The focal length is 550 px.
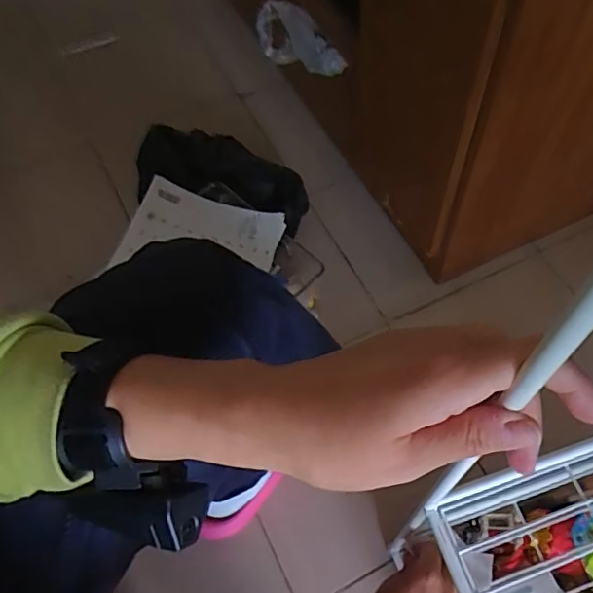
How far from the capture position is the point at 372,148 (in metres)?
1.11

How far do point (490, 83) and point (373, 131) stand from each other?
0.49 metres

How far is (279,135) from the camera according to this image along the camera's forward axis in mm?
1176

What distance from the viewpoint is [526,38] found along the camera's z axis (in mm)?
540

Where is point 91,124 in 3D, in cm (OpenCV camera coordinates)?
(-51.0, -42.8, 144.1)

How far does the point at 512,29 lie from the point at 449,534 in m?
0.47

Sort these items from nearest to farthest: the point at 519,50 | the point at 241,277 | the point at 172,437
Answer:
the point at 172,437, the point at 241,277, the point at 519,50

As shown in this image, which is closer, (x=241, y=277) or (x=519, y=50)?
(x=241, y=277)

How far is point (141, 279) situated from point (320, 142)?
0.86 m

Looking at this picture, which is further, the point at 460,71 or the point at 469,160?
the point at 460,71

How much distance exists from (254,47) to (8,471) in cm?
88.5

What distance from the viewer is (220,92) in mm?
1197

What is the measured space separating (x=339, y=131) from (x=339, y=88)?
0.399 ft

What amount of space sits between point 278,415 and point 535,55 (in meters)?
0.51

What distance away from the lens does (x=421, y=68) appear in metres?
0.89

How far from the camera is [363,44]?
0.85 m

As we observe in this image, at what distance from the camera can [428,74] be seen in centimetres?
89.8

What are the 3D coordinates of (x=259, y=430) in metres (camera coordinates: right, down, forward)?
(-0.015, 0.056, 0.225)

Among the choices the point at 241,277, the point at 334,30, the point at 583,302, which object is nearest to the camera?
the point at 583,302

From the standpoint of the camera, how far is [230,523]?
678 millimetres

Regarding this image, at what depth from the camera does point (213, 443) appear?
234mm

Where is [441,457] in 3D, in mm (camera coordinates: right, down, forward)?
(60, 66, 216)

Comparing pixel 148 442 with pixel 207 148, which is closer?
pixel 148 442
